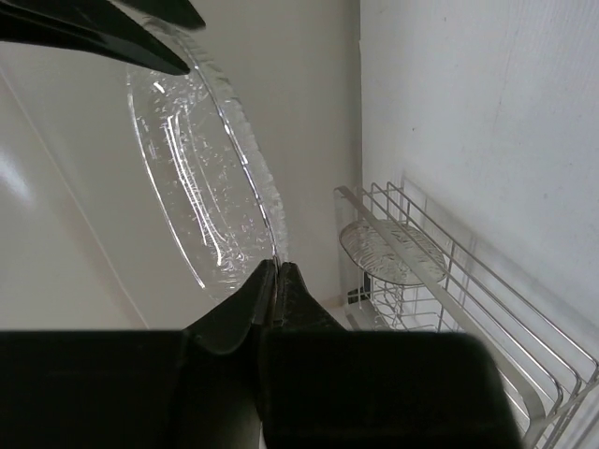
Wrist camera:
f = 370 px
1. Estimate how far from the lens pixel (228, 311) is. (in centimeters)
about 9.2 cm
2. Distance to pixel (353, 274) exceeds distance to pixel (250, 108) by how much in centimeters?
about 31.0 cm
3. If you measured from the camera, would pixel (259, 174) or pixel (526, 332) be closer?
pixel (259, 174)
